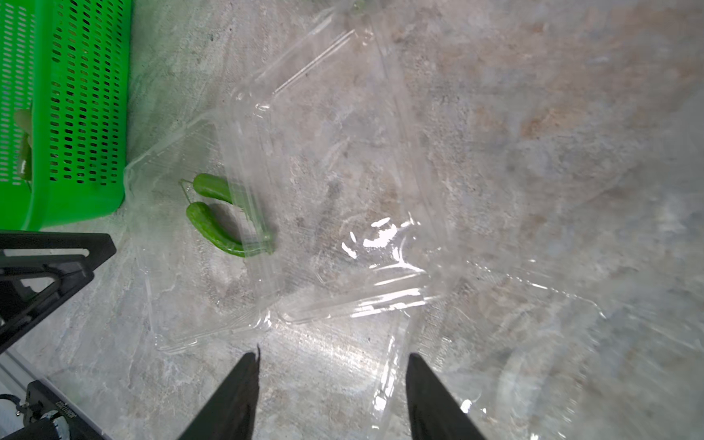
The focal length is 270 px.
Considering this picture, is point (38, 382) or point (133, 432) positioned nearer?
point (133, 432)

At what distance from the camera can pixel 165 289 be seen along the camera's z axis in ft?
1.01

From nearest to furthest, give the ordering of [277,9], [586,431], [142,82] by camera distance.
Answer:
[586,431] < [277,9] < [142,82]

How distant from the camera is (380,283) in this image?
8.95 inches

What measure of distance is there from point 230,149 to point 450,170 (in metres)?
0.22

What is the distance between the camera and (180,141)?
301mm

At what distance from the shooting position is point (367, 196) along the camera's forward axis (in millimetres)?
230

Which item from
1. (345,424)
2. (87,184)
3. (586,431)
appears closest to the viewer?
(586,431)

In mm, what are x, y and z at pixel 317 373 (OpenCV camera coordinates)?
(-32, 128, 246)

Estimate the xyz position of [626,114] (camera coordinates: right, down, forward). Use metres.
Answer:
(0.169, -0.061, 0.177)

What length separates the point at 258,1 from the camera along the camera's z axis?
0.27 meters

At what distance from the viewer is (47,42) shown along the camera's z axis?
231 mm

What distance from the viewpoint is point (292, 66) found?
0.25 metres

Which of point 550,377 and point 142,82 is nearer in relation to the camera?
point 550,377

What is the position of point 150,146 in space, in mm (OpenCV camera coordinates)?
(-248, -85, 318)

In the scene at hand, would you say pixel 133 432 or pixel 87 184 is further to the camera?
pixel 133 432

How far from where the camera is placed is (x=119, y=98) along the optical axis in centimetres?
31.2

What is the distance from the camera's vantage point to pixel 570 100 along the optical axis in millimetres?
186

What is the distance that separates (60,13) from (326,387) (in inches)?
16.69

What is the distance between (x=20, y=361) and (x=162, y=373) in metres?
0.35

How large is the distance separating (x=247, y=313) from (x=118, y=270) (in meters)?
0.21

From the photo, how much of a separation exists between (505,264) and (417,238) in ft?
0.20

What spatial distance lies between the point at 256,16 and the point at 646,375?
402 mm
